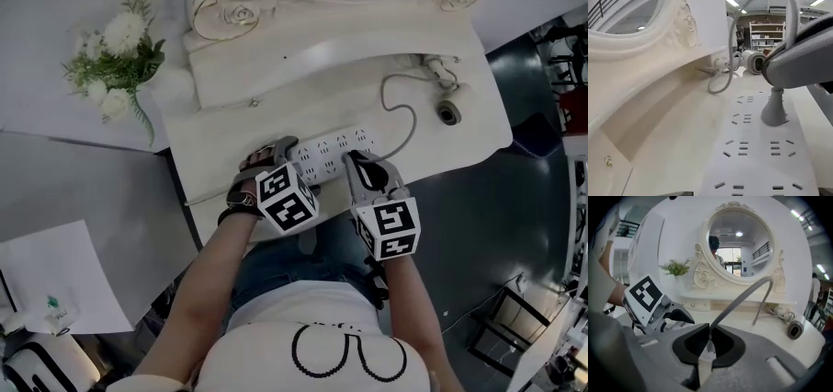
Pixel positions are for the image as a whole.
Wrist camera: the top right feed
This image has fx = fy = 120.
How much further away from here is the grey plug @ (x=774, y=107) than the spot at pixel (x=809, y=53)? Measure in cm. Roughly is fine. Answer: Approximately 5 cm
How much further away from here is the spot at pixel (x=706, y=123) than the spot at pixel (x=787, y=60)? Measure in cm. Roughly is fine. Answer: Approximately 14 cm
How much further away from here is the spot at pixel (x=671, y=78) than the spot at pixel (x=778, y=189)? Measure in cm. Roughly is fine. Answer: Approximately 35 cm
Quick one: depth of the spot at pixel (x=794, y=154)? Measure in cm. Roughly is fine. Answer: Approximately 8 cm
Along the viewing direction, how far away is the spot at pixel (x=832, y=67)? Measure in cm. Roughly is fine. Answer: Approximately 5 cm
Find the distance between the spot at pixel (x=671, y=78) and the grey plug @ (x=774, y=107). Measure in cm. Roughly is fine. Answer: Approximately 36 cm
how far is the spot at pixel (x=787, y=60) from the spot at pixel (x=706, y=123) in real life
Measure in cm. Roughly is fine. Answer: Approximately 16 cm
